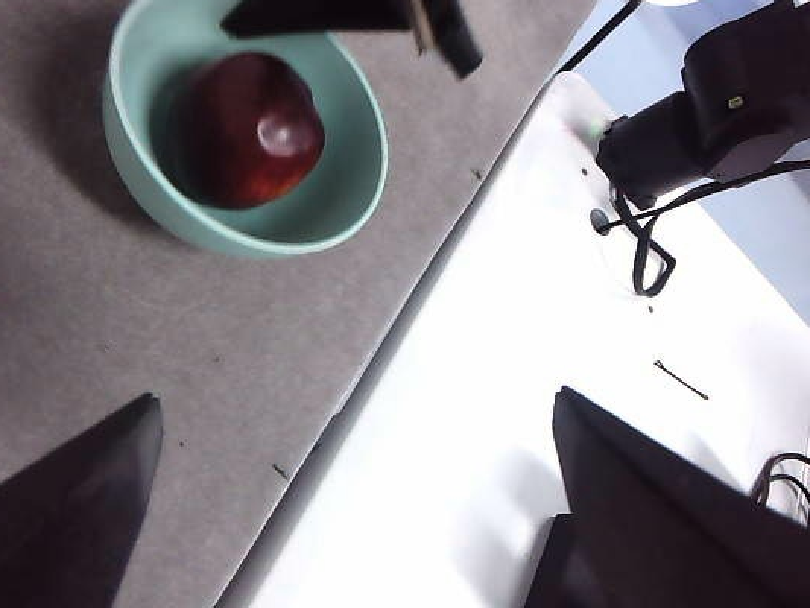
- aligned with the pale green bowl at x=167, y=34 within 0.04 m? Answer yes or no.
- No.
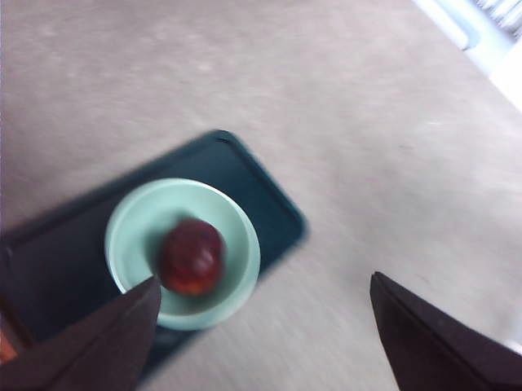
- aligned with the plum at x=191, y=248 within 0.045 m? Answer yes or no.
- No.
